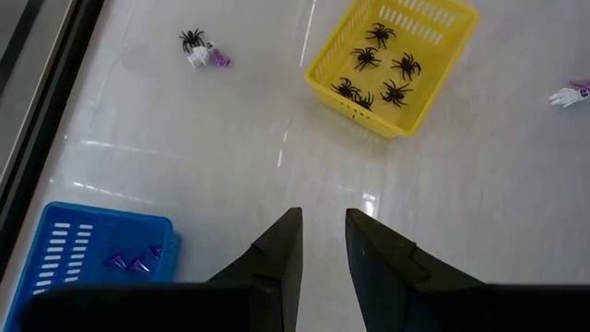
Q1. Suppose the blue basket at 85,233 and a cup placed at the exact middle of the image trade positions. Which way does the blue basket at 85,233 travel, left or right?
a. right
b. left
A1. a

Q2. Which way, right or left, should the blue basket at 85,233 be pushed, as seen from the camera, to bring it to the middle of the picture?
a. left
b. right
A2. b

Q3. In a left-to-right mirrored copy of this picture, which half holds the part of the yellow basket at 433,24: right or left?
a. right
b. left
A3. b

